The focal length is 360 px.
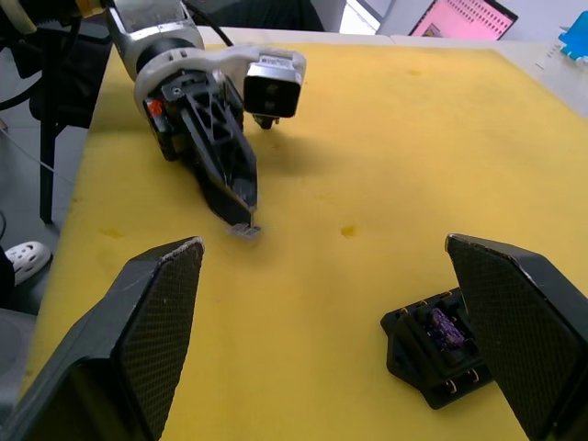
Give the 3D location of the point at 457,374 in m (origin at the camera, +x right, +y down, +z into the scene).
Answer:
(0.074, 0.073, 0.168)

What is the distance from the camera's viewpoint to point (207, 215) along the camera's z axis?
23.7cm

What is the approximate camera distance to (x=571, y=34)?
473mm

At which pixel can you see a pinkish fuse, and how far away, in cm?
(445, 323), 17.3 cm

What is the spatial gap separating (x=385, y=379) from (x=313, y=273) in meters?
0.07

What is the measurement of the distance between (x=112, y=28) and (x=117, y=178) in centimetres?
10.4

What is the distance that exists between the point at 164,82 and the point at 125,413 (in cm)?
21.0

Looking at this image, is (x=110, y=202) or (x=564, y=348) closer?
(x=564, y=348)

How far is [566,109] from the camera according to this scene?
44.7 cm

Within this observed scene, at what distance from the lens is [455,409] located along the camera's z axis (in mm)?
177

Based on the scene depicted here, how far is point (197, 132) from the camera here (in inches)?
8.38

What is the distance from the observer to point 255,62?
0.25 meters

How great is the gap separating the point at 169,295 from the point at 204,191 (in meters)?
0.18

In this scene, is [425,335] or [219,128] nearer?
[425,335]

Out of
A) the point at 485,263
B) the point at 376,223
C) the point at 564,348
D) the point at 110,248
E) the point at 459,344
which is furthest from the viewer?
the point at 376,223

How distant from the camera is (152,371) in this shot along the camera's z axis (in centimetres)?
6.7

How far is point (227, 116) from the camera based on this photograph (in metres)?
0.22

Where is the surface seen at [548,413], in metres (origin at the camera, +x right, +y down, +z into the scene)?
(0.045, 0.035, 0.066)
